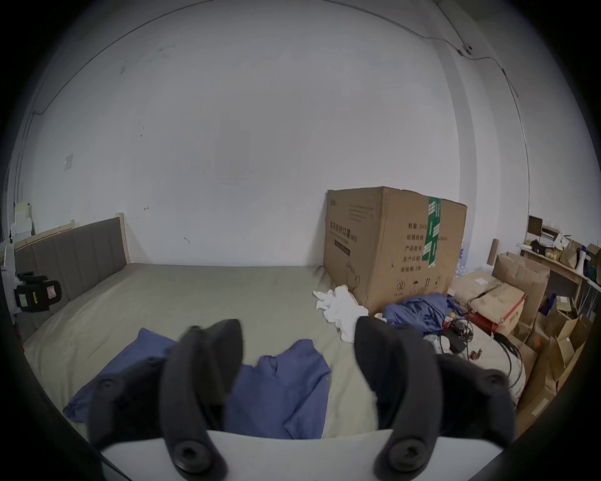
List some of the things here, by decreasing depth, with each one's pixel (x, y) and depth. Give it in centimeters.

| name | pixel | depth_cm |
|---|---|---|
| large cardboard box | [387, 245] | 55.8 |
| dark blue cloth | [427, 313] | 51.5 |

